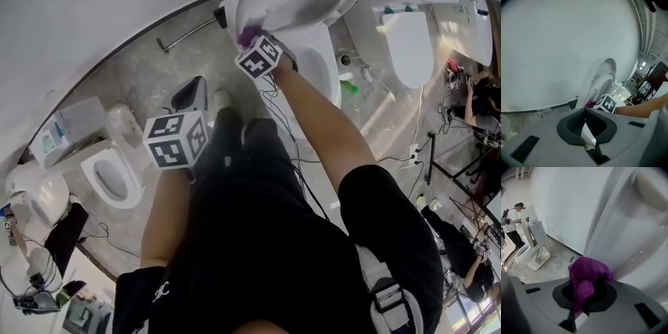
* **measured depth of the white wall at x=543, y=49:** 0.28 m
* **the point at x=584, y=38 distance from the white wall at x=543, y=49:** 0.39 m
* **the point at x=591, y=112 depth value:** 0.09 m
* **Euclidean distance the point at x=543, y=106 to the point at x=609, y=104:** 0.97 m
